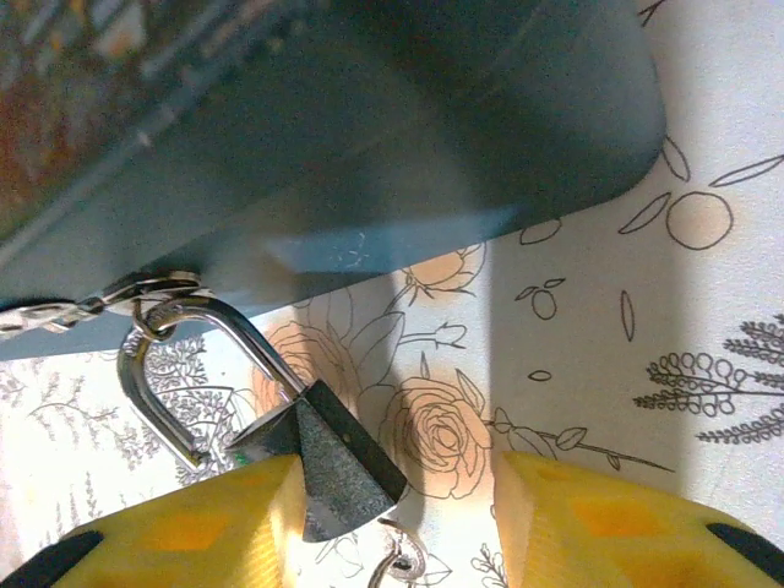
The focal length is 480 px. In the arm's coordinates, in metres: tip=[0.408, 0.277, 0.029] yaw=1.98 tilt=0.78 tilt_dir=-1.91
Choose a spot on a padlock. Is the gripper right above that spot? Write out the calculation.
Padlock: pixel (331, 473)
Where the gripper would land: (409, 472)
Offset right in the picture ≈ -0.013 m
Offset up in the picture ≈ 0.000 m
Picture right, in the arm's axes = (cos(yaw), sin(yaw)) = (cos(1.98), sin(1.98)) = (-0.398, 0.917)
Picture up, in the arm's axes = (-sin(yaw), cos(yaw)) = (-0.917, -0.398)
Move = offset right × picture right + offset up × picture up = -0.013 × (-0.398, 0.917) + 0.000 × (-0.917, -0.398) = (0.005, -0.012) m
Target = tip + move = (0.408, 0.277) + (0.005, -0.012) = (0.413, 0.265) m
Length of the move = √(0.005² + (-0.012)²) = 0.013 m
Lined up (within 0.02 m)? 0.013 < 0.02, so yes
